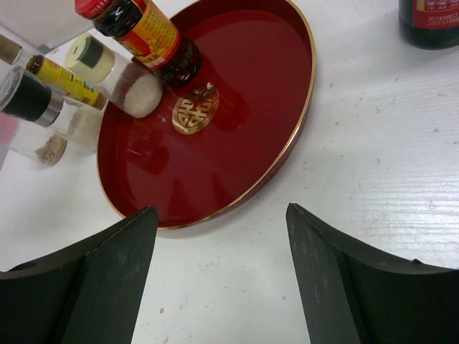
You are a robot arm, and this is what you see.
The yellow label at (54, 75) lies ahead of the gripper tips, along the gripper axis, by 283mm.
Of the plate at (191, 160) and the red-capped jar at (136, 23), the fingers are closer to the plate.
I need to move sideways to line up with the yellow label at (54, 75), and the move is 243mm left.
